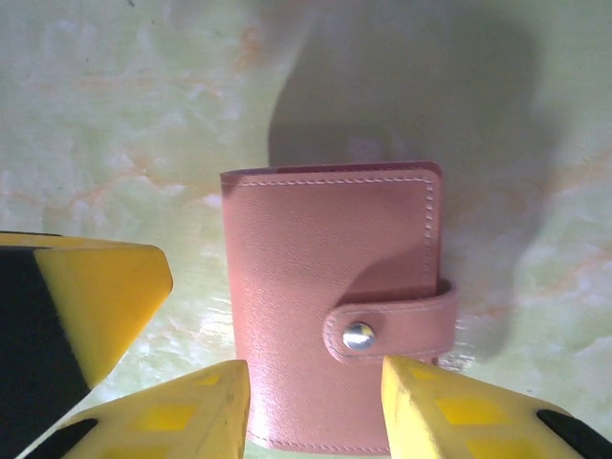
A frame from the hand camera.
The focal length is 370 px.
### Could you estimate how far pixel (x=533, y=149) is from the camera? (in inches)
4.8 in, roughly.

### At what distance from the camera does pixel (x=327, y=227) appear? (in inches)
Maybe 4.7 in.

### Tell me the distance from the camera to pixel (x=471, y=268). (in inches)
Its depth is about 5.3 in.

### How far back from the lens is pixel (x=123, y=85)? (in inches)
5.8 in, roughly.

### How much more distant from the viewpoint is pixel (x=290, y=119) than pixel (x=166, y=279)? (in inches)
Around 0.8 in, I think.

